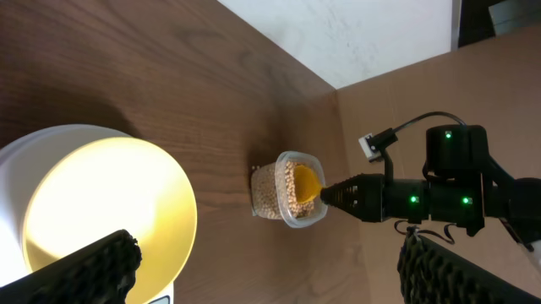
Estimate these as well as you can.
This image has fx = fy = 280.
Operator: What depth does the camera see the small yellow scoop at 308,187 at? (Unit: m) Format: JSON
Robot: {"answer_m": 0.477}
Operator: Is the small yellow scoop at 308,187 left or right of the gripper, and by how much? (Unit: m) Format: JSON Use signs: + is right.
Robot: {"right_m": 0.063}
